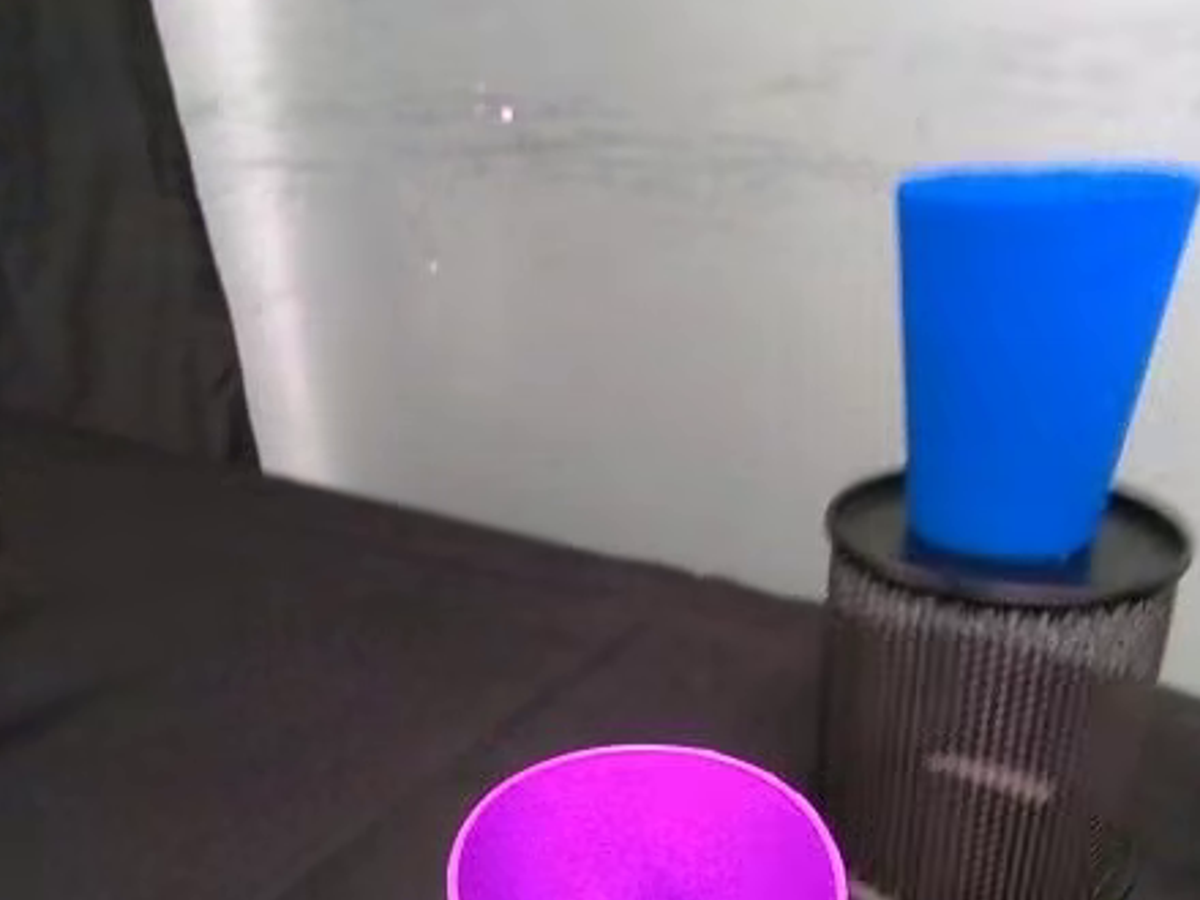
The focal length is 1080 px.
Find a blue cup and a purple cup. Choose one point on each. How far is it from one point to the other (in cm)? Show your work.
Blue cup: at (1037, 271), depth: about 21.2 cm
Purple cup: at (642, 895), depth: about 16.0 cm
Offset across the image: about 13.7 cm
Depth offset = 21.2 - 16.0 = 5.2 cm
Distance = sqrt(offset across the image^2 + depth offset^2) = sqrt(13.7^2 + 5.2^2) = 14.7 cm
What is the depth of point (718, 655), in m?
0.403
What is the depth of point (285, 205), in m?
0.913
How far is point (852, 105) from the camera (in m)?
0.626
